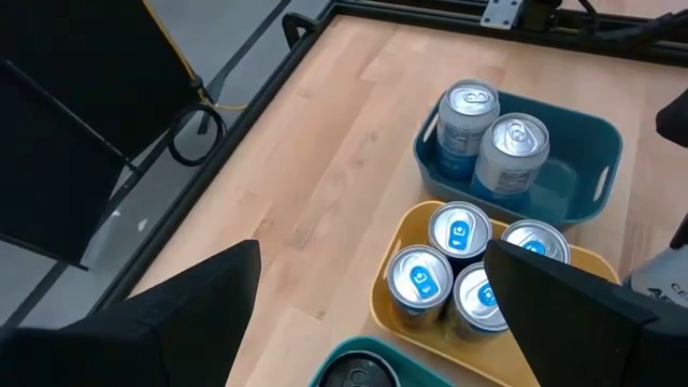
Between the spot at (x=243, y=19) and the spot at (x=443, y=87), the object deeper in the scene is the spot at (x=243, y=19).
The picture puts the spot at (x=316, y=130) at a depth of 0.550 metres.
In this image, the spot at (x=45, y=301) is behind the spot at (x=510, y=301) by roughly 1.393 metres.
